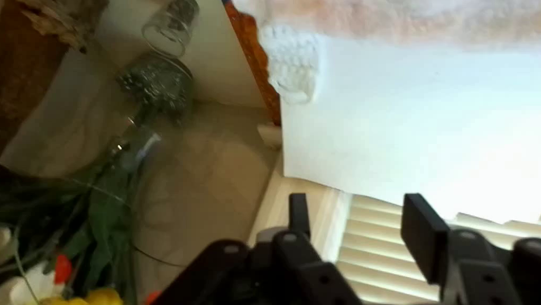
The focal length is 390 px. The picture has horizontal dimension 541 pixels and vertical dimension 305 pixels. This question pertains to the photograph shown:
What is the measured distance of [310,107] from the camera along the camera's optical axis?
0.368 meters

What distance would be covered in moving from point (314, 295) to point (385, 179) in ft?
1.176

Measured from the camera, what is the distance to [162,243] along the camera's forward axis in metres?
0.652

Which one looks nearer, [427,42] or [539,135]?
[427,42]

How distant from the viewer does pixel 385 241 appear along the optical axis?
1.528ft

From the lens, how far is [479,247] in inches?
4.59

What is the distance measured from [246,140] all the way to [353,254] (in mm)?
295

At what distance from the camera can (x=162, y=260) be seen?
2.102 ft

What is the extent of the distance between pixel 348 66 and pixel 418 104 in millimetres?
64

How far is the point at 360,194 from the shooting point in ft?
1.575

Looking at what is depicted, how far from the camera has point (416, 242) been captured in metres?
0.148

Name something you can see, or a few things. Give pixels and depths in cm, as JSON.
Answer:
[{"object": "towel", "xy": [422, 12], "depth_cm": 23.7}]

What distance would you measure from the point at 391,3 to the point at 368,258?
0.315m

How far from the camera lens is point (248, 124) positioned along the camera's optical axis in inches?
27.27

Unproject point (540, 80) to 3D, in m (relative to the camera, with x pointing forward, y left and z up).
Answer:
(0.250, -0.177, 0.047)

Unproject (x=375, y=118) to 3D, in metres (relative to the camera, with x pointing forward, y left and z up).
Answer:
(0.345, -0.094, 0.030)

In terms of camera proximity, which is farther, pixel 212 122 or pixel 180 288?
pixel 212 122
